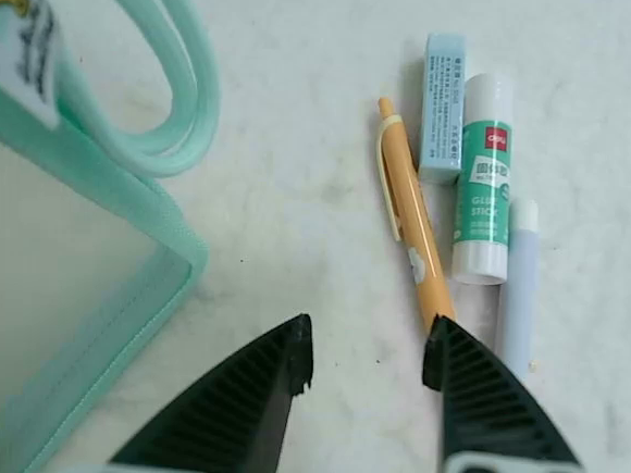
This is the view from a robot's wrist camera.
Suppose the eraser gets flicked horizontally so it leaves the picture as soon as possible. Does it go left or right?
(1) right
(2) left
Answer: 1
Moving the eraser away from the photo's centre by pushing: which side is the pusher on, left or right?
(1) left
(2) right
Answer: 1
